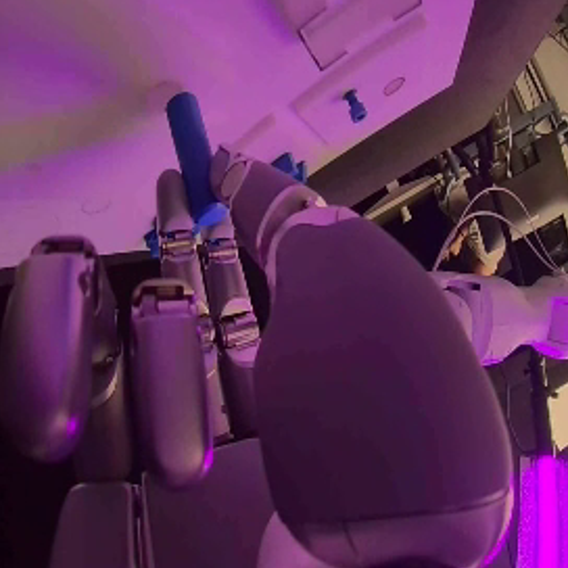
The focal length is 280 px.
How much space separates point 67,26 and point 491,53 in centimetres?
40.1

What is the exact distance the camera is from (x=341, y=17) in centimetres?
11.4

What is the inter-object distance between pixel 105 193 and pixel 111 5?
12.9cm

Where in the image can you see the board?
(42, 1)

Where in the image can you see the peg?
(191, 153)

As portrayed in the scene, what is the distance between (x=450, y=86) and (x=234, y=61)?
30.2cm

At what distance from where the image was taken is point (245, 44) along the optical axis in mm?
128

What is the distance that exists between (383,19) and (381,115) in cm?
16.5

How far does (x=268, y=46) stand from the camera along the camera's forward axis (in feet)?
0.447

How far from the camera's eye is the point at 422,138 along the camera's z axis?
44.7cm

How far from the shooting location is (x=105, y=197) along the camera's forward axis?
0.185 metres

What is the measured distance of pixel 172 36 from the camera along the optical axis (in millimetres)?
104

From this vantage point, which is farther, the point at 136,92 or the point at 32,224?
the point at 32,224

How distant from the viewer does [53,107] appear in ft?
0.320

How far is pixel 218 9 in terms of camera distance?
10.2 cm

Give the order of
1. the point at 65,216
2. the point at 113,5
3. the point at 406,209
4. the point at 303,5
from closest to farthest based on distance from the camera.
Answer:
the point at 113,5 → the point at 303,5 → the point at 65,216 → the point at 406,209

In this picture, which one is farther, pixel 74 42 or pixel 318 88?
pixel 318 88

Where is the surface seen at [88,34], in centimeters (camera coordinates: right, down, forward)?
(-8.0, -8.1, 8.0)

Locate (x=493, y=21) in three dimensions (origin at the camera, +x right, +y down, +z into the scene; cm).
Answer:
(20.5, -20.2, 17.9)
